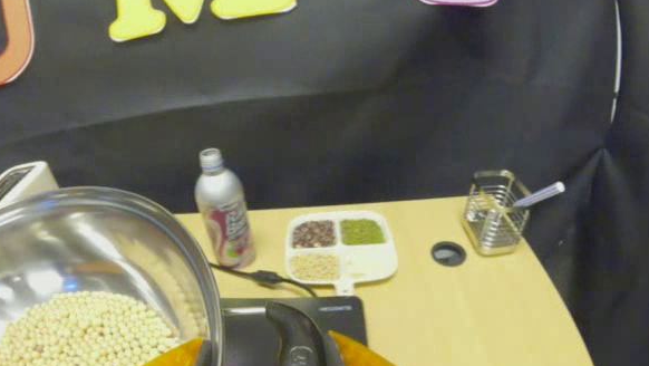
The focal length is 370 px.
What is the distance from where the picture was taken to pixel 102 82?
0.595 meters

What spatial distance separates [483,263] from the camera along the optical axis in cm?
47.9

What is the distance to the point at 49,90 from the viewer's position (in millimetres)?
574

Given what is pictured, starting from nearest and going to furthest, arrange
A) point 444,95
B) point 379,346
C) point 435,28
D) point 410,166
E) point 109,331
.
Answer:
point 109,331 → point 379,346 → point 435,28 → point 444,95 → point 410,166

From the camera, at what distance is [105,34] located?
0.549 metres

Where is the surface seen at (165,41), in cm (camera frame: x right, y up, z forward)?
(-28.7, 31.1, 58.6)

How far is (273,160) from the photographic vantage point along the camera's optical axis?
28.64 inches

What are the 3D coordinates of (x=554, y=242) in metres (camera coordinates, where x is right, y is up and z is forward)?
(0.681, -0.177, 0.874)

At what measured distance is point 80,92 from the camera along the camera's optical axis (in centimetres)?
59.5

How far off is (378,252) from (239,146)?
1.238 ft

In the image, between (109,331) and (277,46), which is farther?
(277,46)

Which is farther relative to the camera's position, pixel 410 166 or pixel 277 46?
pixel 410 166

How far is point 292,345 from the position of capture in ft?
0.389

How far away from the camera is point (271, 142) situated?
70.6cm

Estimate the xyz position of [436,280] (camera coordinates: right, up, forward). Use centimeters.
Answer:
(15.7, -14.6, 45.8)

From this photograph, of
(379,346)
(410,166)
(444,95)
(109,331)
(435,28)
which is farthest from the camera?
(410,166)

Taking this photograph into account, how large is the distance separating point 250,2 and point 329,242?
1.624 feet

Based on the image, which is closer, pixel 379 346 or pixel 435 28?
pixel 379 346

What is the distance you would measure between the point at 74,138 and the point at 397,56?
696 millimetres

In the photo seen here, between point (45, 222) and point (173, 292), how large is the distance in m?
0.118

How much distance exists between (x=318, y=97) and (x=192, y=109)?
24.7 centimetres

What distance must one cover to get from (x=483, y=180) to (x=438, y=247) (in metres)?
0.136

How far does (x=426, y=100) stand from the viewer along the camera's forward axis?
0.671 metres
